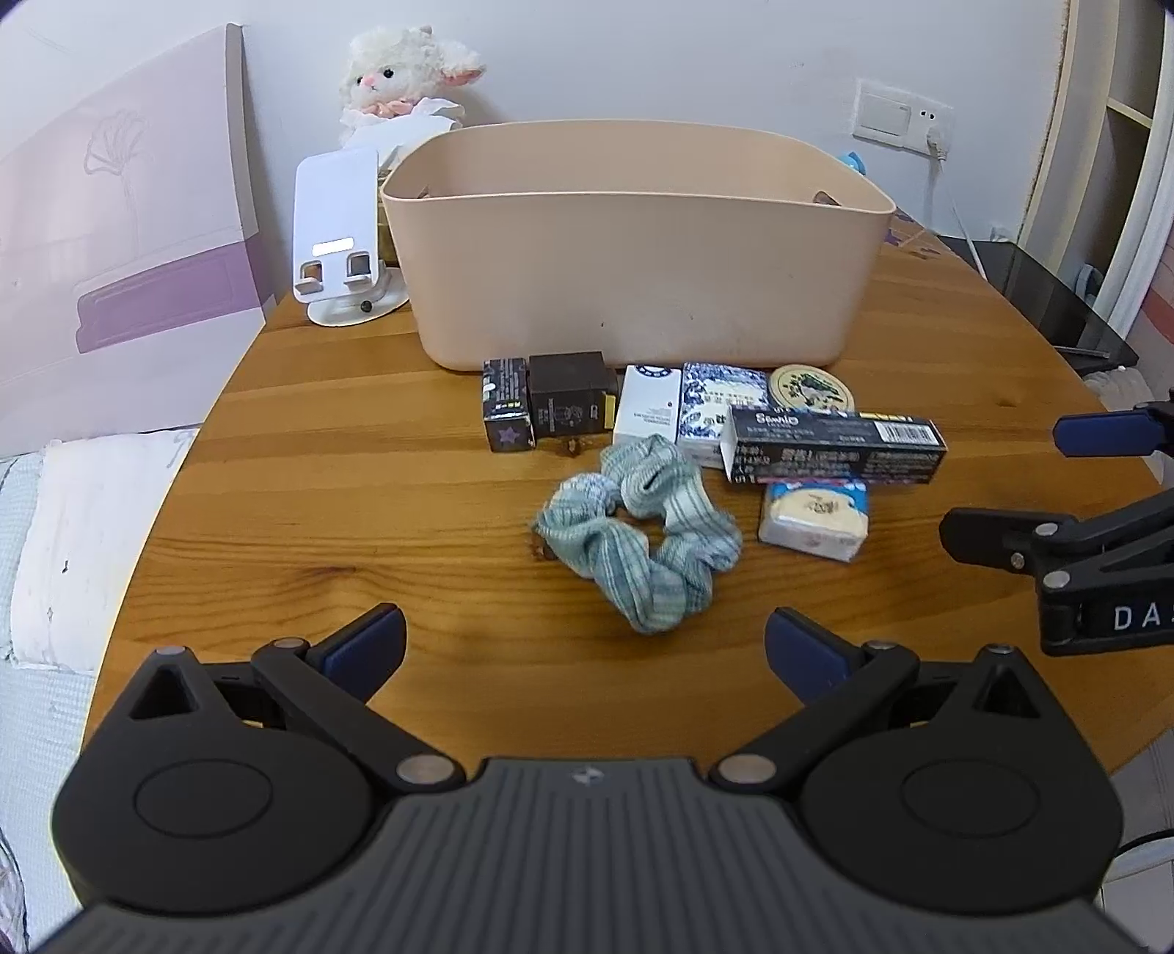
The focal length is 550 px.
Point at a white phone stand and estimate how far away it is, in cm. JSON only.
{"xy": [344, 282], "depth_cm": 34.3}
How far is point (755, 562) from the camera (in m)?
0.237
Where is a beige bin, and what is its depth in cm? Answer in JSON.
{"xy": [629, 240], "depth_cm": 24.9}
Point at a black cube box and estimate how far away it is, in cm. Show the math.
Pixel: (572, 389)
Edge pixels: (530, 397), (616, 391)
Size in the image = sqrt((616 - 530)^2 + (397 - 391)^2) = 86 px
Physical size ≈ 4.3 cm
Distance = focal length * physical size / size in the image = 550 * 4.3 / 86 = 27.5 cm
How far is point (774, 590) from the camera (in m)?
0.227
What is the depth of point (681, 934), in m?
0.035
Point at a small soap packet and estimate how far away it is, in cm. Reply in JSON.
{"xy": [821, 518], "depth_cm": 22.7}
